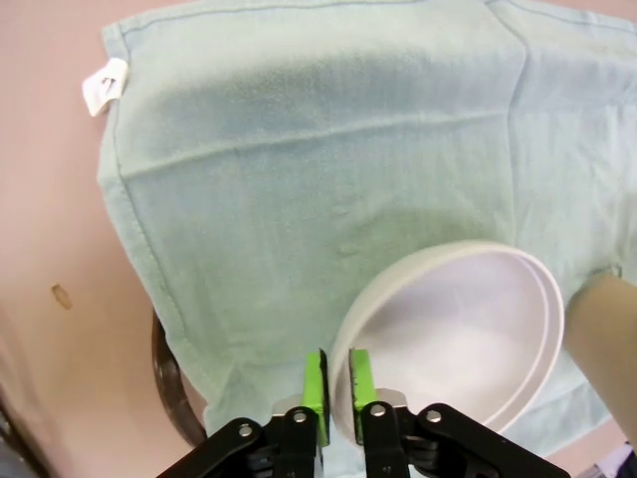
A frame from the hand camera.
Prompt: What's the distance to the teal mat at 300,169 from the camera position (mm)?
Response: around 153 mm

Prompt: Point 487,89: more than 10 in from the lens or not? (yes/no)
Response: no

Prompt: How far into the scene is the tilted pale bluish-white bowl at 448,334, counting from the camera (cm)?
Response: around 17.1 cm

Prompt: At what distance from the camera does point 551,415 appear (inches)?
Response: around 8.9 in

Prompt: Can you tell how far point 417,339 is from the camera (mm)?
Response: around 172 mm

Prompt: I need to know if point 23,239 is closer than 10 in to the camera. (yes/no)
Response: yes

